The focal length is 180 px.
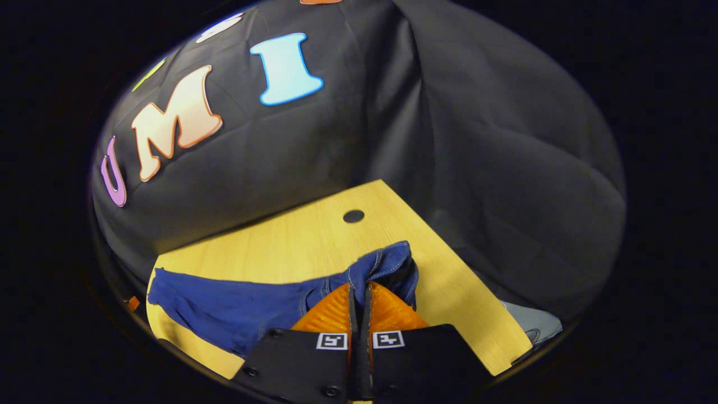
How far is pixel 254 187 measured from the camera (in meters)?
0.445

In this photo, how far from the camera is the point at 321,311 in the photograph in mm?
90

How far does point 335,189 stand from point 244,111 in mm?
386

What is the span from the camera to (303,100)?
37.2cm

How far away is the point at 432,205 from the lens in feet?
2.667

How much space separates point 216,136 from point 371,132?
18.01 inches

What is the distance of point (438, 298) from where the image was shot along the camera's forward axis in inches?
8.85

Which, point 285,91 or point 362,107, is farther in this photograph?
point 362,107

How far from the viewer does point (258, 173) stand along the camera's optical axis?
42.7cm

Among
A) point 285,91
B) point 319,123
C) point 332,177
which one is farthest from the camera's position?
point 332,177

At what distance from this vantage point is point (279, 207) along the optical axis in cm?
51.7

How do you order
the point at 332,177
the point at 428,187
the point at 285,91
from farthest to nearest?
the point at 428,187 > the point at 332,177 > the point at 285,91

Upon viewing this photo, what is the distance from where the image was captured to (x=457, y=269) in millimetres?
261

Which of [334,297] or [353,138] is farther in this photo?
[353,138]

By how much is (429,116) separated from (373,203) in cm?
44.1

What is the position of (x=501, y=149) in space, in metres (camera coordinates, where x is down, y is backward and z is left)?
(-0.199, -0.402, -0.437)

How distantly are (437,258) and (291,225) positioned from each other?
14.95 inches

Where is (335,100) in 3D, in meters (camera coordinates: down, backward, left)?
(-0.324, -0.408, 0.064)

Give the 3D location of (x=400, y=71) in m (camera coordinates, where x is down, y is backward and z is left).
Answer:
(-0.510, -0.430, -0.138)

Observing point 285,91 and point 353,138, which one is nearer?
point 285,91

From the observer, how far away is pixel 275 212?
1.741 ft

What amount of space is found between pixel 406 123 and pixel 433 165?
23.7 cm

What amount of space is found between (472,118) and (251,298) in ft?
2.593
